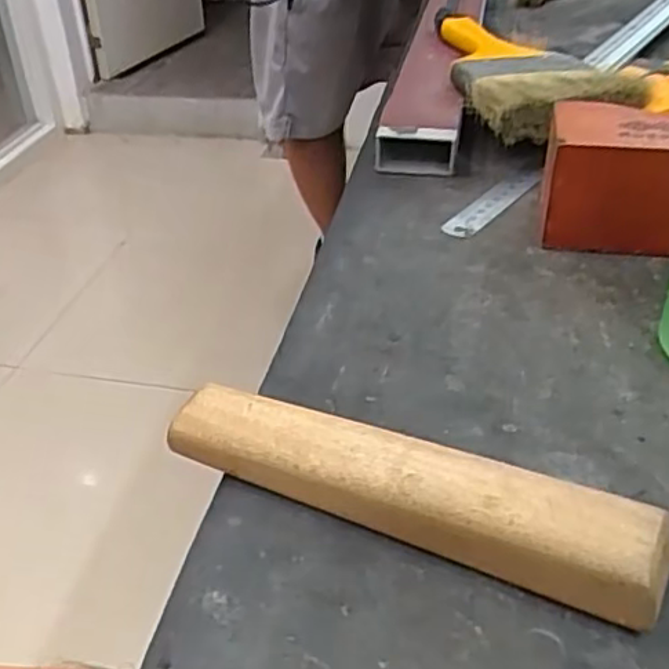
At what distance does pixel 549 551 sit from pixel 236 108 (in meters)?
2.333

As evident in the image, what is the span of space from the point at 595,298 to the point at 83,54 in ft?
8.054

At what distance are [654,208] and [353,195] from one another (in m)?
0.176

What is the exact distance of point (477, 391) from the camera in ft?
1.115

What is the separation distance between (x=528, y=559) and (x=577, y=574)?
0.58 inches

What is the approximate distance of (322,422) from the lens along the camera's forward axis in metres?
0.288

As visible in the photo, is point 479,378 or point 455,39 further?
point 455,39

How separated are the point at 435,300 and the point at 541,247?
8.1 centimetres

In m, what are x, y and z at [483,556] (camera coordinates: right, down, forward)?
(0.048, 0.072, 0.256)

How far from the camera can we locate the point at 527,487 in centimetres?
25.8

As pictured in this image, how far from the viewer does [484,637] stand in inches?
9.66

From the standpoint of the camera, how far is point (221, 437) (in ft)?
0.963

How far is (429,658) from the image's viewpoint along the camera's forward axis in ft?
0.785

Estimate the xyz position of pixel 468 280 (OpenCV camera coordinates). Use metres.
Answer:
(0.069, -0.028, 0.413)

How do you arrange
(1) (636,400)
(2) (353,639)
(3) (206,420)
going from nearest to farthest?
(2) (353,639) < (3) (206,420) < (1) (636,400)

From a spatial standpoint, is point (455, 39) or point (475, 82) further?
point (455, 39)

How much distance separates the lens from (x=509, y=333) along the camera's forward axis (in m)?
0.373

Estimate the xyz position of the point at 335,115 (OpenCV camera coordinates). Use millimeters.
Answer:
(2, -425, 1543)

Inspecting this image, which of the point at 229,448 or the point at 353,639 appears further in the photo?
the point at 229,448

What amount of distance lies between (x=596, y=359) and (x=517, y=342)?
35 mm

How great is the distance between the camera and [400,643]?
9.59 inches

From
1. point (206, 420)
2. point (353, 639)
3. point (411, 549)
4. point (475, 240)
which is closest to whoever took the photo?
point (353, 639)

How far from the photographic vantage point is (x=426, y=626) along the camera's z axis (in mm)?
248
